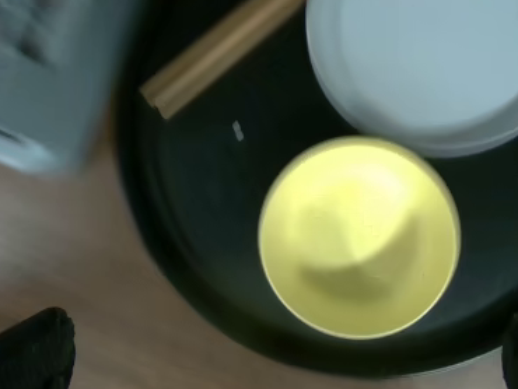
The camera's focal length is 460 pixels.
Question: Looking at the picture, what's the actual width of the yellow bowl?
Options: 25 cm | 12 cm | 53 cm
Answer: 12 cm

Question: How far does the yellow bowl lie from the point of view of this shot?
Options: 16 cm | 31 cm
Answer: 31 cm

